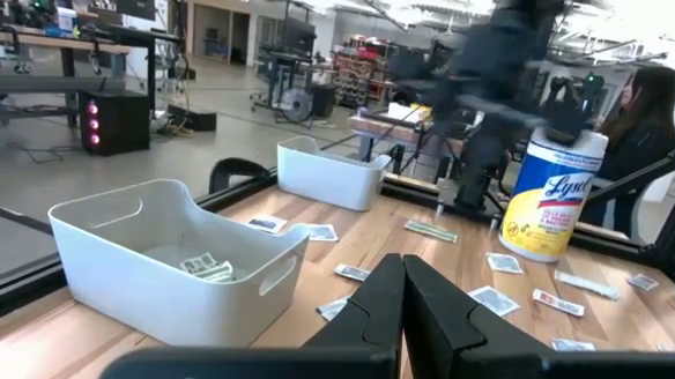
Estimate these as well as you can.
Input: distance left right from fingers to the white bin at x=130, y=230?
(1) right 0.26 m (2) left 0.26 m
Output: 2
